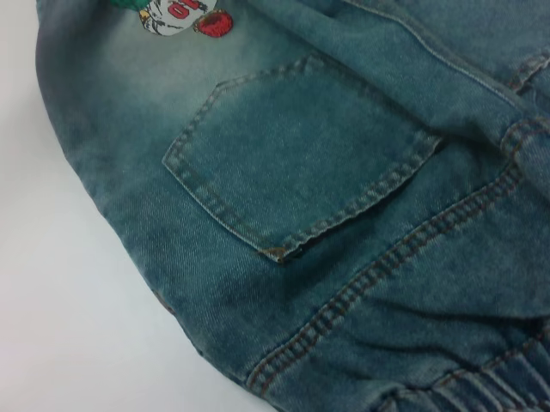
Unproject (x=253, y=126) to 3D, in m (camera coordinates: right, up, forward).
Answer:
(-0.015, 0.047, 0.303)

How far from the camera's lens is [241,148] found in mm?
297

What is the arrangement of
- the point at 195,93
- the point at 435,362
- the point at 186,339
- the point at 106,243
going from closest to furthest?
the point at 435,362 → the point at 186,339 → the point at 106,243 → the point at 195,93

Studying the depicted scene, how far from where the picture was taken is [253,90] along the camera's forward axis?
1.045ft

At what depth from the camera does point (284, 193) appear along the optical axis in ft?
0.890

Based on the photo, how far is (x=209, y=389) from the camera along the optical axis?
0.228 m

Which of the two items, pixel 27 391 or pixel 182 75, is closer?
pixel 27 391

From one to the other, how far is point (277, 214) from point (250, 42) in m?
0.139

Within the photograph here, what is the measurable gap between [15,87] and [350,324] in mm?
315

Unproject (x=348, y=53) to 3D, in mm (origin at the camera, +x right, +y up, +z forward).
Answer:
(39, 89, 303)

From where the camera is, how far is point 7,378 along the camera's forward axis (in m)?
0.258

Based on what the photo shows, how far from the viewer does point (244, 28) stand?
1.161 feet

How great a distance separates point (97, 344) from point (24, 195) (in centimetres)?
12.4

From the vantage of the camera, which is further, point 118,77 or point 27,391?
point 118,77

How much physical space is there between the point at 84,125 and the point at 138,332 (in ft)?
0.522

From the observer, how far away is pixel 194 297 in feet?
0.804

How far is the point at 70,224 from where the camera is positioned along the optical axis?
30.1 centimetres

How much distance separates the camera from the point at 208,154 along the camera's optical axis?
0.985 feet

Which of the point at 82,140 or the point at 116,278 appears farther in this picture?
the point at 82,140

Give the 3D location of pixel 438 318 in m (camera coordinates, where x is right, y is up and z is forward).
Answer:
(0.065, -0.046, 0.215)

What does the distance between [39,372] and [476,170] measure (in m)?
0.231

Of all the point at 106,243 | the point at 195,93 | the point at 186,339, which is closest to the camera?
the point at 186,339

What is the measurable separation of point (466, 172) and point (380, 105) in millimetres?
65
